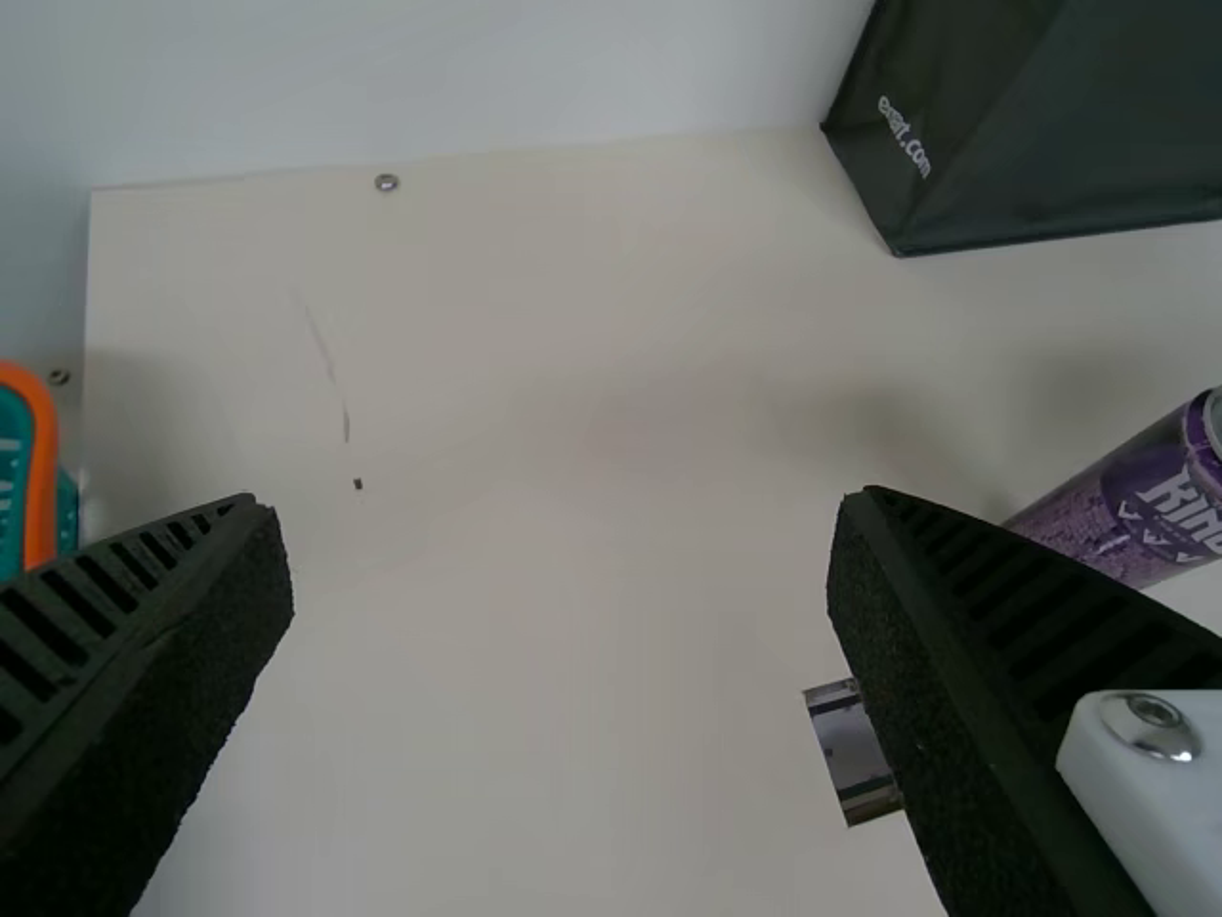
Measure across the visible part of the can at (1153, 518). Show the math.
Physical size ~ 5.2 cm
Edges: (1111, 453), (1186, 568)
Size in pixels = sqrt((1186 - 1111)**2 + (568 - 453)**2) = 137 px
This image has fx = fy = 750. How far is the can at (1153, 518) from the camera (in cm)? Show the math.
Distance = focal length * physical size / size in pixels = 750 * 5.2 / 137 = 28.5 cm
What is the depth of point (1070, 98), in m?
0.400
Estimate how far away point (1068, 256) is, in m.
0.513
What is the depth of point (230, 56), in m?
0.392
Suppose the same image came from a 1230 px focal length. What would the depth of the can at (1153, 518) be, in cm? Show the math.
Distance = focal length * physical size / size in pixels = 1230 * 5.2 / 137 = 46.7 cm
